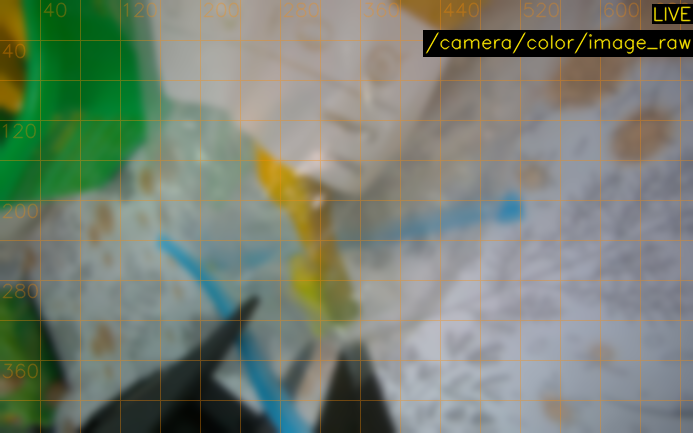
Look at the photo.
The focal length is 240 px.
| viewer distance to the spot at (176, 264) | 27 centimetres |
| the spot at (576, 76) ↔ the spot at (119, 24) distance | 28 centimetres |
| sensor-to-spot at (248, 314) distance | 14 centimetres |
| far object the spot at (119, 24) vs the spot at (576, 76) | The spot at (119, 24) |
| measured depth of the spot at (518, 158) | 14 centimetres |
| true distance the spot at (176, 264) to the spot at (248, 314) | 18 centimetres |
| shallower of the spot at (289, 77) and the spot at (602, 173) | The spot at (289, 77) |
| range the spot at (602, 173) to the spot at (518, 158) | 4 centimetres |
